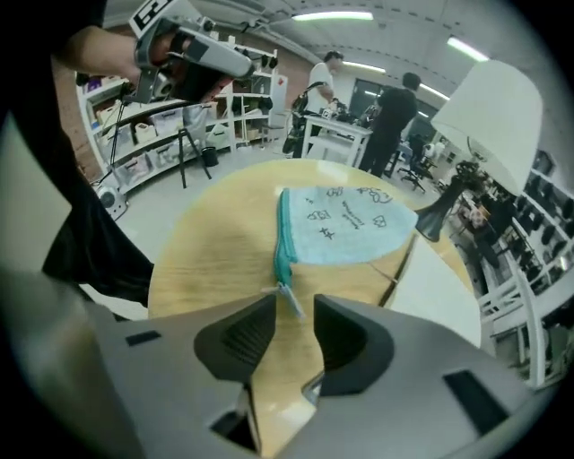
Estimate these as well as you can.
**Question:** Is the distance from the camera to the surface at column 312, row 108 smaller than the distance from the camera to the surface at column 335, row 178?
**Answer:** no

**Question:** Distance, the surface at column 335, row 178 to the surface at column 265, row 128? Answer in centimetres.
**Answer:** 290.2

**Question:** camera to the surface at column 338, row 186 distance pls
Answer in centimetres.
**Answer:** 31.0

